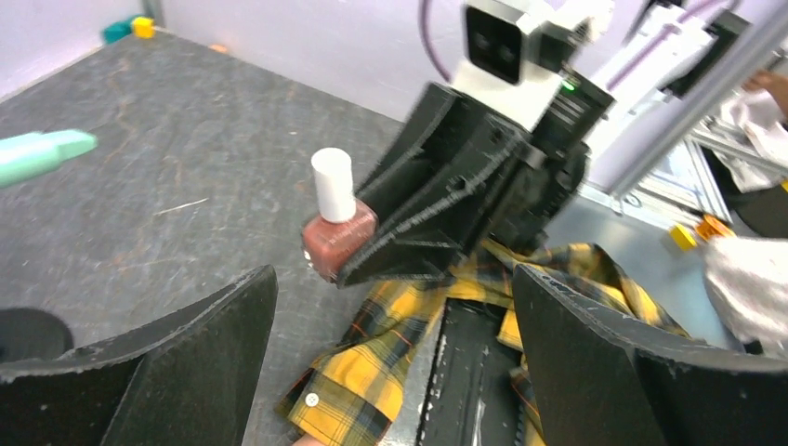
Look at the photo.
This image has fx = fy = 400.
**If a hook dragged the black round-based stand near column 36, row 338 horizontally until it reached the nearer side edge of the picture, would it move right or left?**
Left.

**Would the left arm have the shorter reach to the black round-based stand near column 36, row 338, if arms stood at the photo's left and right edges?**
Yes.

